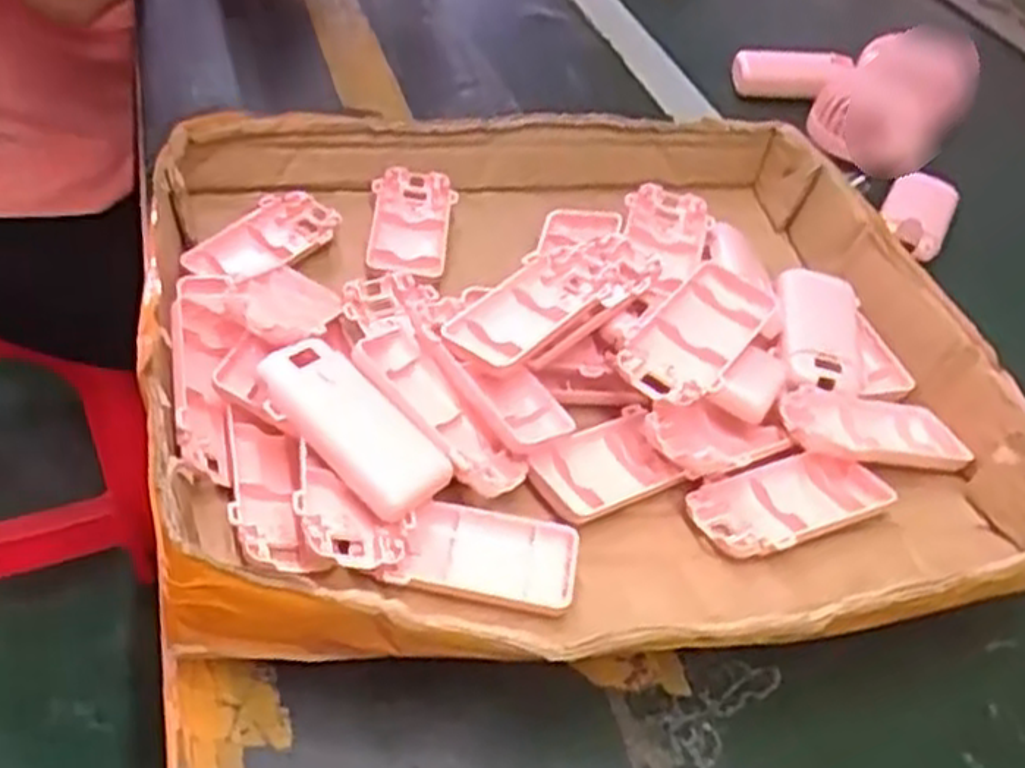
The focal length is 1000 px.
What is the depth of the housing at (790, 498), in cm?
47.2
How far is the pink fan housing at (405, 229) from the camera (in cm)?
60.2
